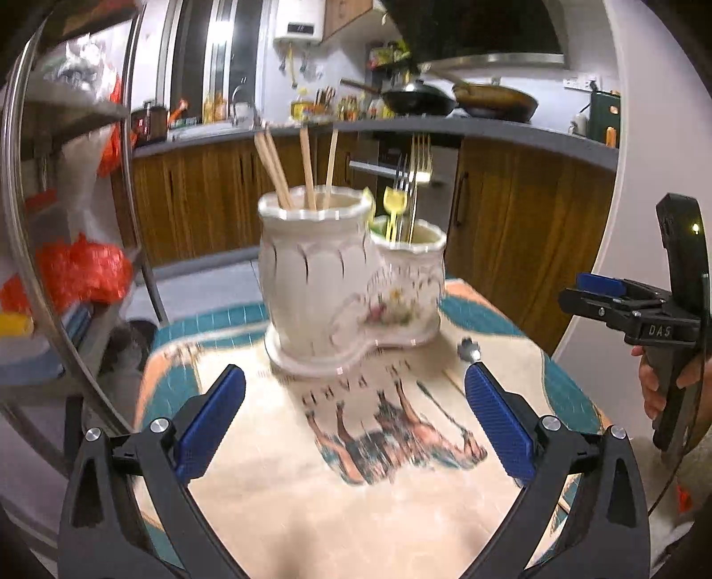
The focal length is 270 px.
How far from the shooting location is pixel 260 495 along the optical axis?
14.1 centimetres

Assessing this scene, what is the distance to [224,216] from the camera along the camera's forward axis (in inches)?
54.42

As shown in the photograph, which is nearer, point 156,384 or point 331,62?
point 156,384

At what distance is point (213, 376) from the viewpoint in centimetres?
22.9

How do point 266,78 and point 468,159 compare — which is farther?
point 266,78

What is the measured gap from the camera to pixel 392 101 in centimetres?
99.2

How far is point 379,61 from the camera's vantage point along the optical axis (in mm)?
1297

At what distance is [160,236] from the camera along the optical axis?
48.93 inches

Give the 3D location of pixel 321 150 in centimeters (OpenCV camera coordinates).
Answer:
(-16.9, -77.8, 136.4)

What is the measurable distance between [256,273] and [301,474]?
142.8cm

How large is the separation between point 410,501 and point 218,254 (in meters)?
1.608

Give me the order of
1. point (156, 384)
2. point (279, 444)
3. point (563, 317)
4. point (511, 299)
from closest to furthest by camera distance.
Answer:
point (279, 444), point (156, 384), point (563, 317), point (511, 299)

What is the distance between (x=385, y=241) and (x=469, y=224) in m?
0.522

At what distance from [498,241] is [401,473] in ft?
1.878

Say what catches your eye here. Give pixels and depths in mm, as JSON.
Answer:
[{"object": "patterned cloth", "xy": [276, 468], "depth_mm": 163}, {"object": "white ceramic double utensil holder", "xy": [343, 285], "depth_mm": 187}]

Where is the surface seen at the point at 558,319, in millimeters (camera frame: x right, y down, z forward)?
(437, 57, 461)

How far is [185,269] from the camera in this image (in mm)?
1411

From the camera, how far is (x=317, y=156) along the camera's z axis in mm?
1429
